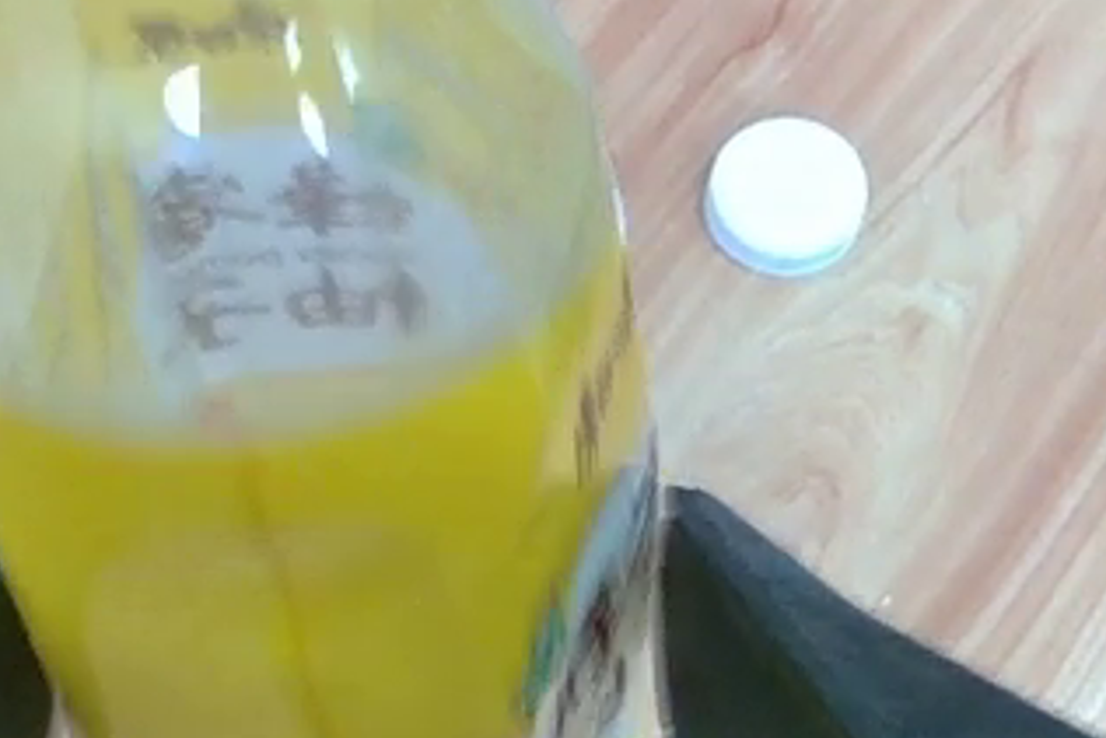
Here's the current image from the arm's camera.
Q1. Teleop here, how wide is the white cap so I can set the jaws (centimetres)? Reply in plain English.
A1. Just about 4.1 cm.

